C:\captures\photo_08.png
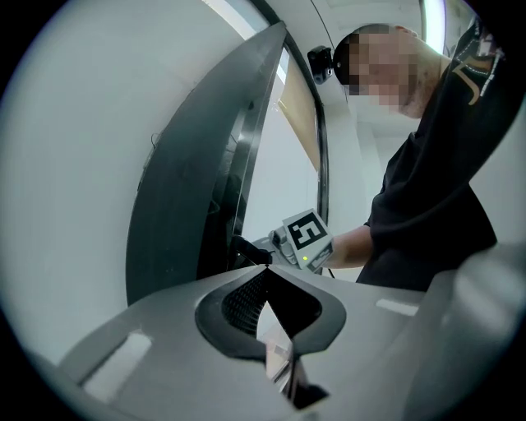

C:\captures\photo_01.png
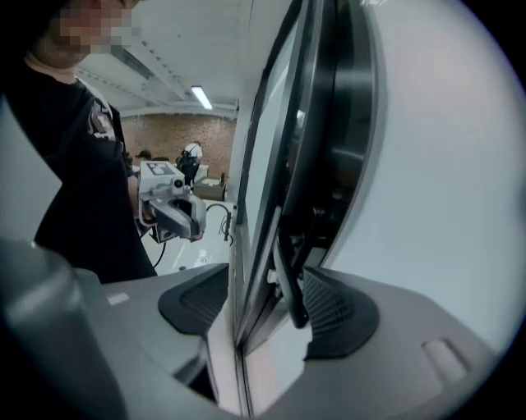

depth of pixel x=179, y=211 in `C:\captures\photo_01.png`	161 mm
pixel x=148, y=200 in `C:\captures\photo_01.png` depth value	156 mm
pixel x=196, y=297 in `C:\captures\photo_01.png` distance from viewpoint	56 mm
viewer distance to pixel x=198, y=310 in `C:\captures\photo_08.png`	52 mm
